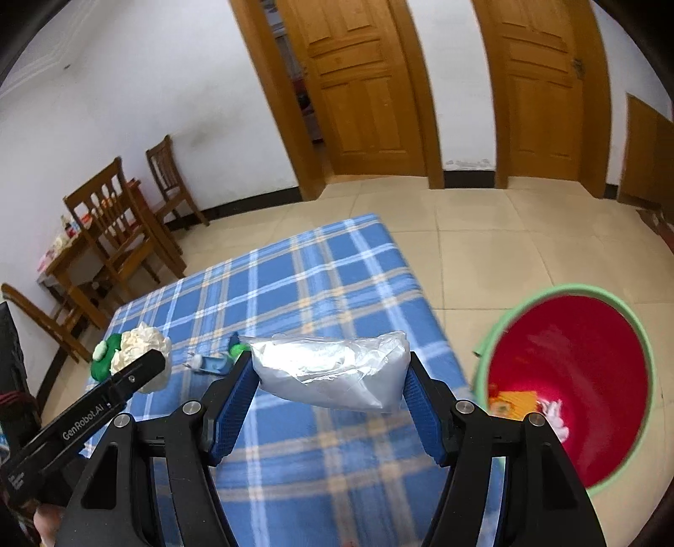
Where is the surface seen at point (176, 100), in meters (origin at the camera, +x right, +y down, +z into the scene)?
(-1.174, -1.421, 1.320)

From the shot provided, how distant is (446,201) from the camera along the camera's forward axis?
1.353 m

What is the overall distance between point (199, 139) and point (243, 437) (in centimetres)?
209.3

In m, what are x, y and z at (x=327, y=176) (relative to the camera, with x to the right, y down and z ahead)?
(-0.029, -0.944, 2.061)

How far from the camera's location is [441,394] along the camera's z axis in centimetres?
7.8

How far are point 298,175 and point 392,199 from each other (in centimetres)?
67.3

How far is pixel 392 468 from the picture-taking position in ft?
0.477

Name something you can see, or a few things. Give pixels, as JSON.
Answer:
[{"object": "clear plastic bag", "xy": [333, 370]}]

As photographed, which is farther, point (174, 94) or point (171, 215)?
point (171, 215)

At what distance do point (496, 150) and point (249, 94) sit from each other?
158.4 cm

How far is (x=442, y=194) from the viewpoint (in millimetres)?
1425

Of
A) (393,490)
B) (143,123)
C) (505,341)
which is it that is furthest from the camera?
(143,123)

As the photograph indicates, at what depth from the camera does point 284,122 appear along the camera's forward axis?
1.403 meters

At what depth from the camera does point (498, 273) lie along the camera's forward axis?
2.960 ft

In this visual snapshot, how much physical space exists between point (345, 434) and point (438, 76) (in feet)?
5.204

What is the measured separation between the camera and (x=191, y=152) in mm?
1662

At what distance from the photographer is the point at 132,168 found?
1827 mm

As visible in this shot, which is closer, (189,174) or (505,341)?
(505,341)
